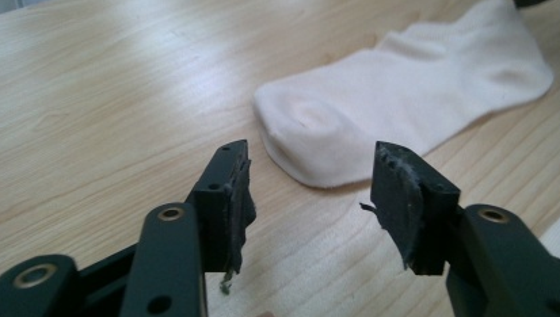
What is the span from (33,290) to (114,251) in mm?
83

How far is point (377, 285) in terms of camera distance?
0.112 meters

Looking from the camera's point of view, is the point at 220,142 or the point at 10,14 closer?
the point at 220,142

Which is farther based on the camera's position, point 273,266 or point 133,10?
point 133,10

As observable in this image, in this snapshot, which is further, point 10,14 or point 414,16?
point 10,14

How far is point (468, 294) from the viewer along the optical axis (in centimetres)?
6.4

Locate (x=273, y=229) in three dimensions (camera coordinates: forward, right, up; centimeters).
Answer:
(12.9, -0.3, -3.1)

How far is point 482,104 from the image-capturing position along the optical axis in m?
0.167

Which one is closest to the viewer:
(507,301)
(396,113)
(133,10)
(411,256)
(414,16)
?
(507,301)

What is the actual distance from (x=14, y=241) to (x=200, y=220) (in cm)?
11.8

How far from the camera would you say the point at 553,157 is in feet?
0.468

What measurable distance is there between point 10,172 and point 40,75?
3.56 inches

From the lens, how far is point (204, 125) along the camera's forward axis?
17.0 centimetres

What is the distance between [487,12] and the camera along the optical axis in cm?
21.6

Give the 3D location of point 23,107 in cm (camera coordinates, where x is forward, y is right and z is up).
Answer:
(19.0, -16.5, 3.3)

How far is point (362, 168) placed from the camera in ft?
0.469

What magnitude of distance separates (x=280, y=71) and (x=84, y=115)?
4.94 inches

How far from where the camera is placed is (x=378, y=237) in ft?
0.406

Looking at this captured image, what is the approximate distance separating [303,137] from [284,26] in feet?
0.428

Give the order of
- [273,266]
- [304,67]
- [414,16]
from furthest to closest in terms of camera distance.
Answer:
[414,16], [304,67], [273,266]

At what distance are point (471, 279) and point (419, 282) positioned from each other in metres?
0.054

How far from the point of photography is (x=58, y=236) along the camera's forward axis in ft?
0.436

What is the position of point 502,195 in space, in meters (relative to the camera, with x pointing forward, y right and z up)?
(0.132, 0.101, -0.017)
